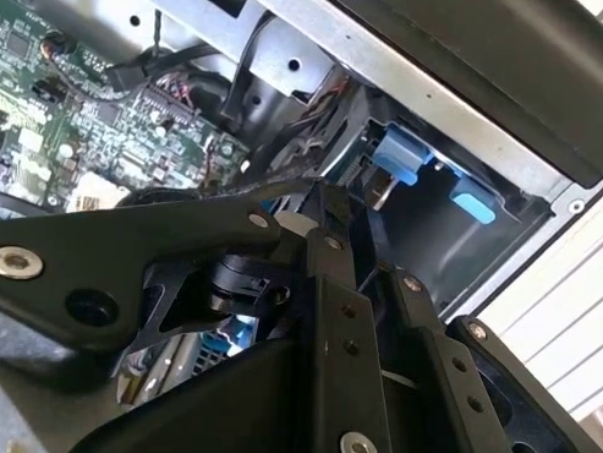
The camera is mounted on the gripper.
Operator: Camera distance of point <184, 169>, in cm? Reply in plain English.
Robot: Somewhere near 31.8 cm.
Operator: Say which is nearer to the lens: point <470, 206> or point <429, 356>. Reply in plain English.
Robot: Point <429, 356>, it seems.
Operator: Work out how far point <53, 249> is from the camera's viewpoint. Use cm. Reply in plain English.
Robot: Its depth is about 7.5 cm.
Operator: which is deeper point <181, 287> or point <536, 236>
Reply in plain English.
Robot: Point <536, 236> is the farther one.
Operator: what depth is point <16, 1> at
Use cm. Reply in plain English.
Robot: Looks like 28.0 cm.
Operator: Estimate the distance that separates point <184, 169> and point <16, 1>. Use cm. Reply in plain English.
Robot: It's about 12.8 cm.
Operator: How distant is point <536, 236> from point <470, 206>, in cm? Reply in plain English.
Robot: 2.4 cm
